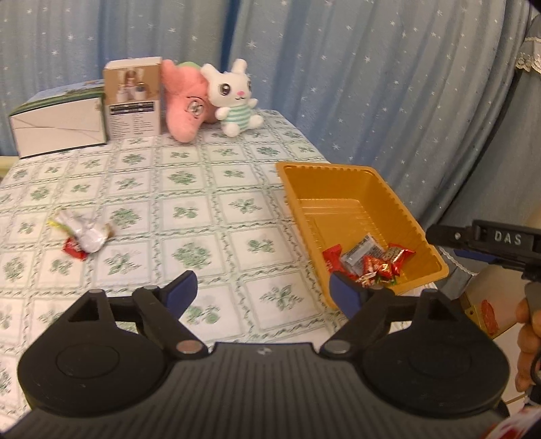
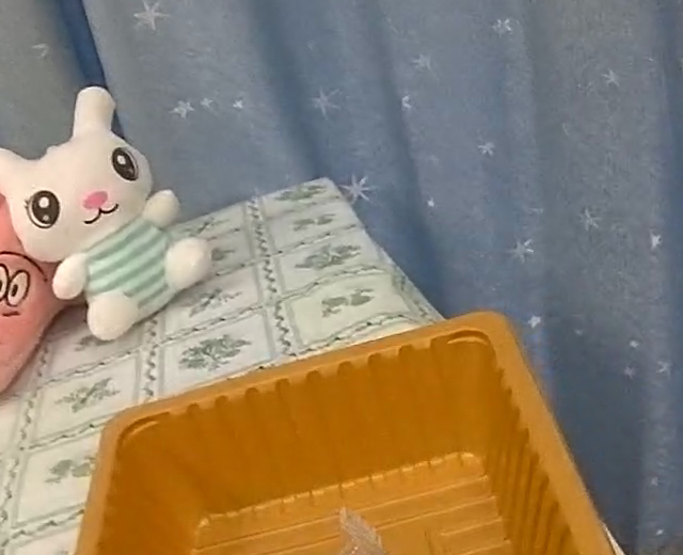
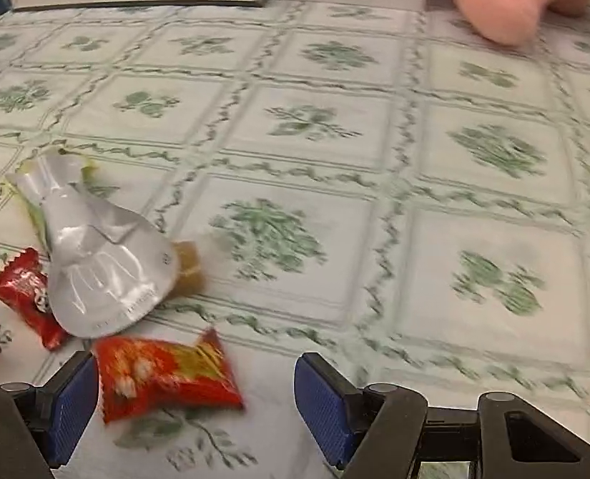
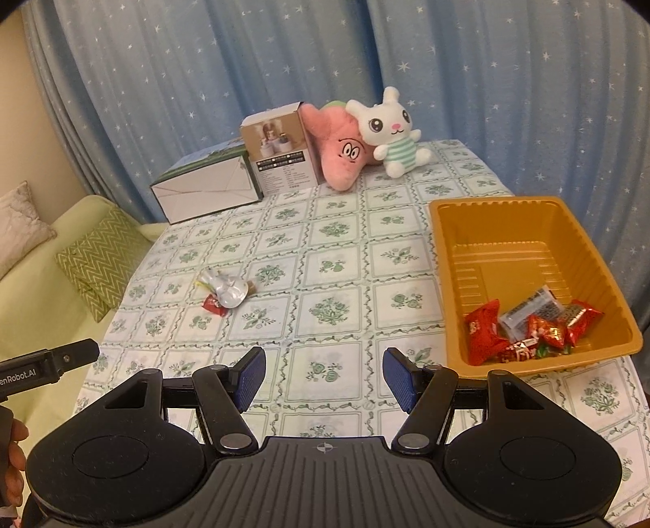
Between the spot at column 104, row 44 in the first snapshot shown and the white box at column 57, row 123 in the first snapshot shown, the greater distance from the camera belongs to the spot at column 104, row 44 in the first snapshot shown.
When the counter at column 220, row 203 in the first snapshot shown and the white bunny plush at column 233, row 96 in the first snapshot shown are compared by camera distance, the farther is the white bunny plush.
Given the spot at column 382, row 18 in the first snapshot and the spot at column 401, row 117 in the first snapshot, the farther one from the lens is the spot at column 401, row 117 in the first snapshot.
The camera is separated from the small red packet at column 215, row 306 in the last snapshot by eighteen inches.
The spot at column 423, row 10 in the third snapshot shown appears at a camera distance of sixteen inches.
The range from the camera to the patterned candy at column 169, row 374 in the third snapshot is seven inches.
